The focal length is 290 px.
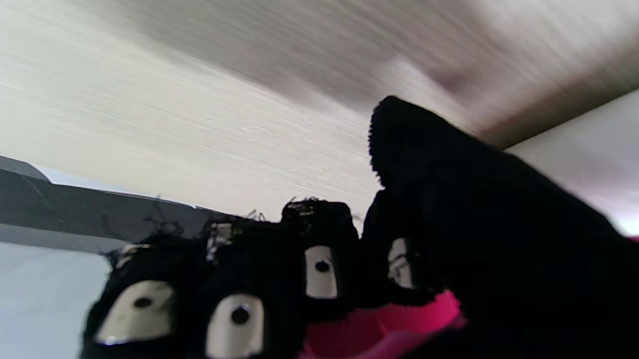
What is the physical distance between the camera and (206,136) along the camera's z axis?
0.530ft

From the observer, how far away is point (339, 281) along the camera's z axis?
80 mm

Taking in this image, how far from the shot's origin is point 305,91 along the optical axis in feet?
0.37

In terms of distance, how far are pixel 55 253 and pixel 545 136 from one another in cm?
47.8

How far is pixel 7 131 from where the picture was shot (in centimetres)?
19.0

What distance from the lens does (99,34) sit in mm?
96

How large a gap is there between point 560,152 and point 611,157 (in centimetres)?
2.4

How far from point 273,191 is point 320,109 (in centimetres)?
13.7

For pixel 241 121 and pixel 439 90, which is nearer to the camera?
pixel 439 90

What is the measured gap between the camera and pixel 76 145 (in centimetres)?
19.8

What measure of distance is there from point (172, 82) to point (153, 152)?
0.10 m

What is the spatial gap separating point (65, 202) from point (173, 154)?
289mm

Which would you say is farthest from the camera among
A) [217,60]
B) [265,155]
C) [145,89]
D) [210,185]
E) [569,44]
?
[210,185]

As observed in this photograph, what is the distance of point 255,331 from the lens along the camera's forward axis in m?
0.06

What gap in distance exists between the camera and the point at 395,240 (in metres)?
0.09

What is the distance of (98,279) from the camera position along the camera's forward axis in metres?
0.34

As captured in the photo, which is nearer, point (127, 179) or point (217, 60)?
point (217, 60)

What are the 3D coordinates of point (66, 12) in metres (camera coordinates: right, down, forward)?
(-0.080, -0.053, 0.089)

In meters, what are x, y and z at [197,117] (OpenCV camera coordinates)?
(-0.061, -0.031, 0.142)

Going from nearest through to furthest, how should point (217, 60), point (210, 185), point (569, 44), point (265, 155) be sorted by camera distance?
1. point (569, 44)
2. point (217, 60)
3. point (265, 155)
4. point (210, 185)

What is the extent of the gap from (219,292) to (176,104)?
0.325 ft

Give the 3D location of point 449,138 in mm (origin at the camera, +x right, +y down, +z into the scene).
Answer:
(34, -11, 77)

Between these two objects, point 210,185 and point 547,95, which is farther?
point 210,185
